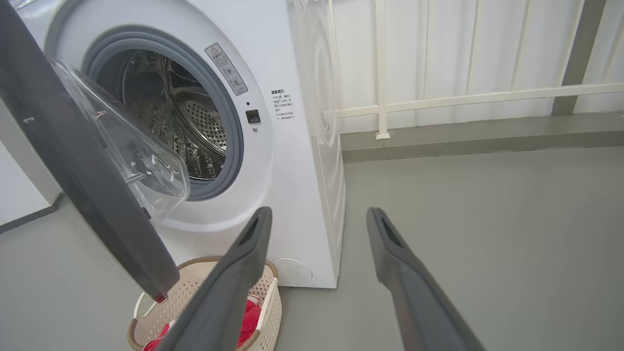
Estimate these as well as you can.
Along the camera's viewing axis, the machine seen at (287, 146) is 42.1 cm out.
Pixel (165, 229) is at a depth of 60.0 cm.
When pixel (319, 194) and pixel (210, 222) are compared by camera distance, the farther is pixel (210, 222).
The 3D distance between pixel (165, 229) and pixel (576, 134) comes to 166.3 cm.
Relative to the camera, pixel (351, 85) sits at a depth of 125.8 cm.
